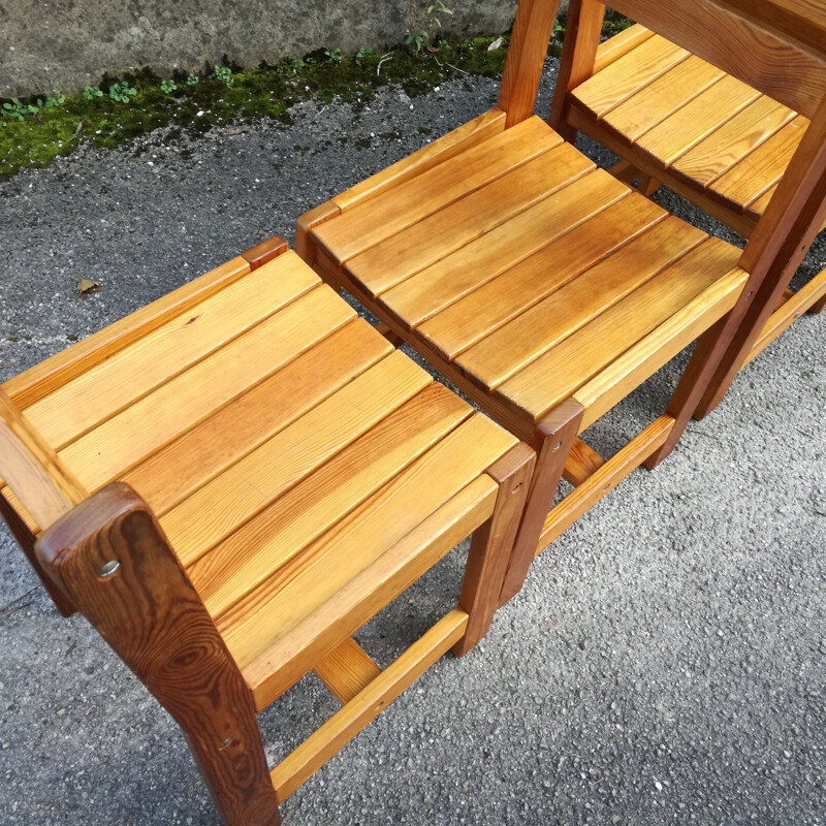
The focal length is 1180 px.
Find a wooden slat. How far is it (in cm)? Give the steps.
Location: (207, 386)
Opposite edges: (74, 471), (343, 302)
Size in the image = √((343 - 74)² + (471 - 302)²) = 318 px
True size ≈ 34.1 cm
Distance = focal length · true size / size in the image = 1180 · 34.1 / 318 = 126.5 cm
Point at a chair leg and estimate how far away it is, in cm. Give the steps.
Location: (494, 544)
Opposite edges: (463, 656), (522, 443)
Size in the image = √((522 - 463)² + (656 - 443)²) = 221 px
True size ≈ 24.8 cm
Distance = focal length · true size / size in the image = 1180 · 24.8 / 221 = 132.4 cm
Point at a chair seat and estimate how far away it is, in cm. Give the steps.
Location: (534, 273)
Opposite edges: (317, 226), (726, 310)
Size in the image = √((726 - 317)² + (310 - 226)²) = 418 px
True size ≈ 49.9 cm
Distance = focal length · true size / size in the image = 1180 · 49.9 / 418 = 140.9 cm
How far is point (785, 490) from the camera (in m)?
1.720
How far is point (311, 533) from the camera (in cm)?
117.1
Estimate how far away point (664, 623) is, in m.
1.582
